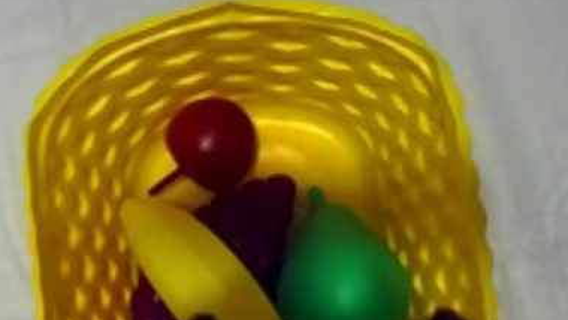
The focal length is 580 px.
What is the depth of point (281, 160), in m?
0.318
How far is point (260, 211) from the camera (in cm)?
28.1
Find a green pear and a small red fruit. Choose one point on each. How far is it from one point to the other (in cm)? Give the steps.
Green pear: at (341, 287), depth ≈ 25.9 cm
Small red fruit: at (213, 141), depth ≈ 27.4 cm
Offset across the image ≈ 9.2 cm
Depth offset = 27.4 − 25.9 = 1.5 cm
Distance = √(offset across the image² + depth offset²) = √(9.2² + 1.5²) = 9.3 cm
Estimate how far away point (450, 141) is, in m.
0.237
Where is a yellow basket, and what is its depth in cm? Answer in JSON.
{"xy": [68, 145], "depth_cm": 22.9}
